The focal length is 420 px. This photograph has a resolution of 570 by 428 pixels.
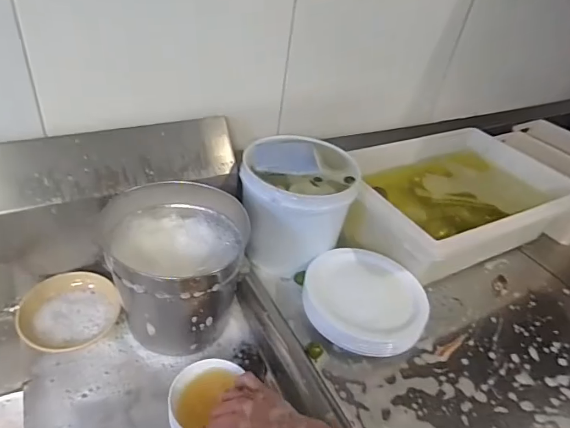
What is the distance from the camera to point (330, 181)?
695 mm

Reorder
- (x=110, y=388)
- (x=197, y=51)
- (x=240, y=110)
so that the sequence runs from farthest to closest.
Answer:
(x=240, y=110) → (x=197, y=51) → (x=110, y=388)

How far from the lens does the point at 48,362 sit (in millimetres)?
586

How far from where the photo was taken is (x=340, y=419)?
0.540m

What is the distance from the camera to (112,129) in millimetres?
639

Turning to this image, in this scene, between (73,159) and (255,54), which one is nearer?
(73,159)

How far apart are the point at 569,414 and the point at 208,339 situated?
1.690 feet

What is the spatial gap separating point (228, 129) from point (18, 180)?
1.102ft

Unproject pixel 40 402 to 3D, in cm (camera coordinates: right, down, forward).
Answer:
(-33.0, 25.5, 54.9)

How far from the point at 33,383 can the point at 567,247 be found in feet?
3.265

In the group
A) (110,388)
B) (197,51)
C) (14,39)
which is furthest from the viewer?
(197,51)

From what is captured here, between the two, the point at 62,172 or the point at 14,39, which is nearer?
the point at 14,39

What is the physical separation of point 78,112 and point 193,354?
1.312 feet

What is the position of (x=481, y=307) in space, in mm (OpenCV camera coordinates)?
(335, 161, 756)

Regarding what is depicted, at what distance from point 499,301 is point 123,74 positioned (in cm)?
73.3

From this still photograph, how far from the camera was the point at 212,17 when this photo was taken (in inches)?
25.29

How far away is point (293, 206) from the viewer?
64.0cm

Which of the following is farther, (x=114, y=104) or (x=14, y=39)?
(x=114, y=104)

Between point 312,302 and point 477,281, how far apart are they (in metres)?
0.342

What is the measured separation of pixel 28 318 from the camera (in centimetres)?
60.1

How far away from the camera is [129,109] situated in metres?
0.646

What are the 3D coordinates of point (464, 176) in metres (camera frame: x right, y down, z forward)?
(0.375, -0.079, 0.926)

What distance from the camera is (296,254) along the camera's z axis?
0.731 metres
